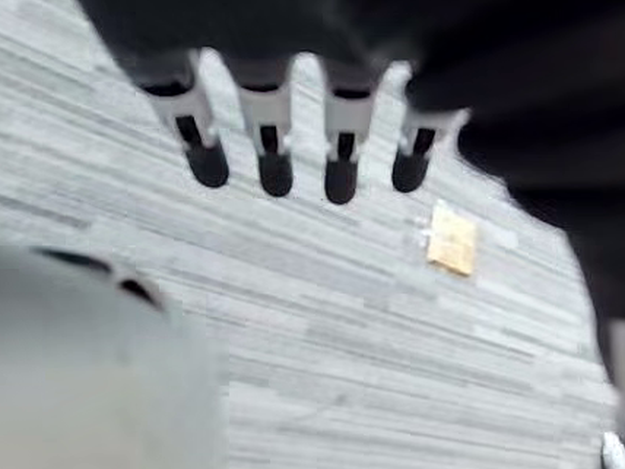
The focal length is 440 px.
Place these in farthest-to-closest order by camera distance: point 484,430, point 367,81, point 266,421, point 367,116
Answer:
point 484,430 > point 266,421 > point 367,116 > point 367,81

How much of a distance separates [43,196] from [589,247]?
0.610 meters

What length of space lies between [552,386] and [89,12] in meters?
1.031

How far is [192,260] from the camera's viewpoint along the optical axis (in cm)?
62.8

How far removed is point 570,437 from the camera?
87.1 centimetres

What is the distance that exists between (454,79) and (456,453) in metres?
0.814

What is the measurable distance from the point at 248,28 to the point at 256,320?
0.586 metres

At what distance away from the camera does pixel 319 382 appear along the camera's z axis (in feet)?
2.170

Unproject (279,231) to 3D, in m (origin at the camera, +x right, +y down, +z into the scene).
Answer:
(-0.052, -0.002, 0.698)

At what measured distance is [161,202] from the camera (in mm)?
631

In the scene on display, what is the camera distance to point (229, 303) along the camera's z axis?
634 millimetres

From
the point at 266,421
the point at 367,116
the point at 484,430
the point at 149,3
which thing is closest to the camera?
the point at 149,3

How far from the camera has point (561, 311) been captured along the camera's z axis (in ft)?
3.115

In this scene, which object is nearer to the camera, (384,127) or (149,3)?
(149,3)

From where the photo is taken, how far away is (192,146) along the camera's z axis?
19.7cm

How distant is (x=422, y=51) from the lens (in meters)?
0.077

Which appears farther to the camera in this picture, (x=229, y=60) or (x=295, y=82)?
(x=295, y=82)

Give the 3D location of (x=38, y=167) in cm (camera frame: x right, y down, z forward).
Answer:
(-34.0, -8.0, 57.9)

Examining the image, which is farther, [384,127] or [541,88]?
[384,127]

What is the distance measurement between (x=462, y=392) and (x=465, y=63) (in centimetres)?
81.0

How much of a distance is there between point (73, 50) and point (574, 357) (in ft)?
3.549

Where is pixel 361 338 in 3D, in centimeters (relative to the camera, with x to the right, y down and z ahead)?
(8.0, 17.3, 71.3)

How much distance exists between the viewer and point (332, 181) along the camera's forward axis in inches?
6.54
